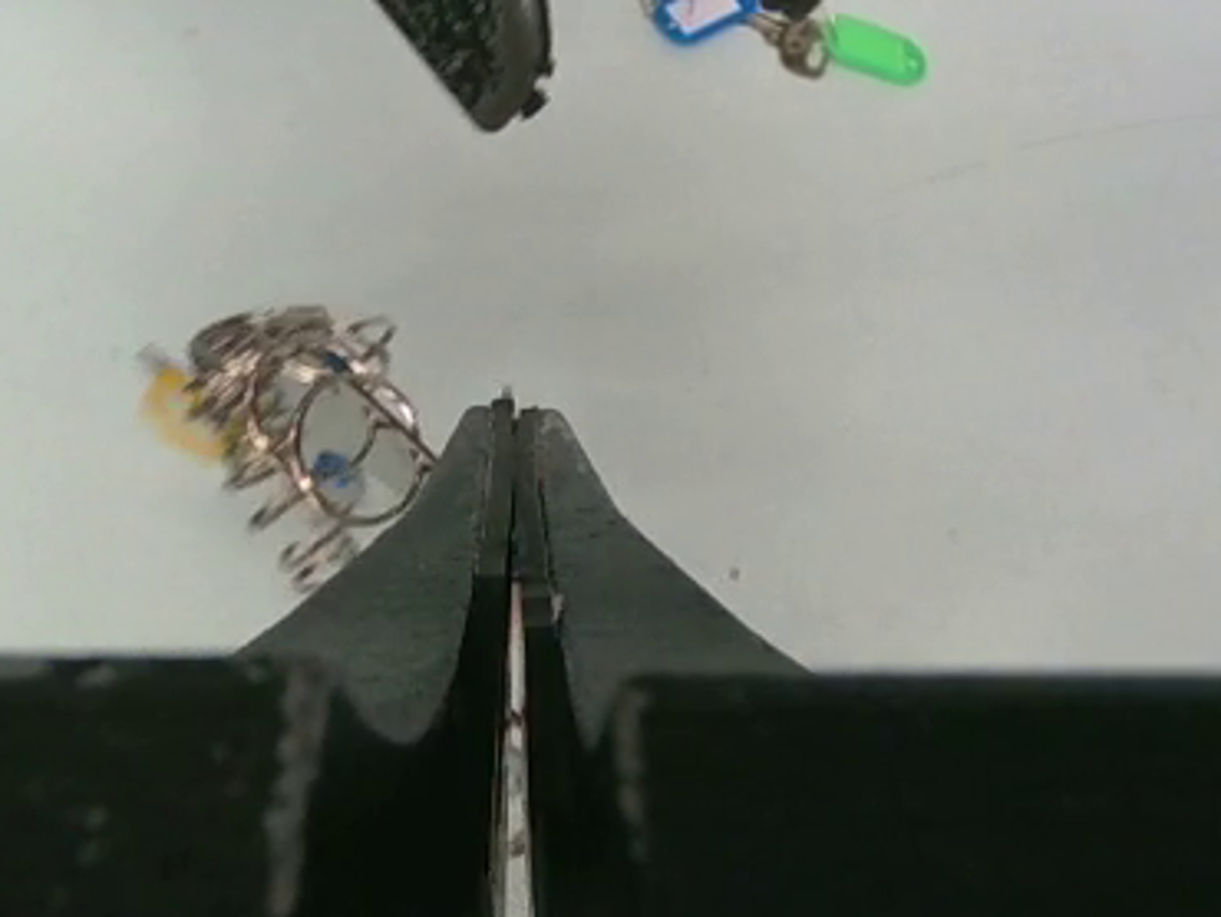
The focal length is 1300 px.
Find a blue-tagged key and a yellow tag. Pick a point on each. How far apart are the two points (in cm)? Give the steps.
Blue-tagged key: at (714, 4), depth ≈ 51.1 cm
Yellow tag: at (169, 400), depth ≈ 41.0 cm
Offset across the image ≈ 23.9 cm
Depth offset = 51.1 - 41.0 = 10.1 cm
Total distance = √(offset across the image² + depth offset²) = √(23.9² + 10.1²) = 25.9 cm
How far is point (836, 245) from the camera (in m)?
0.495
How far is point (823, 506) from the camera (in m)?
0.456
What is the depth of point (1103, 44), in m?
0.567
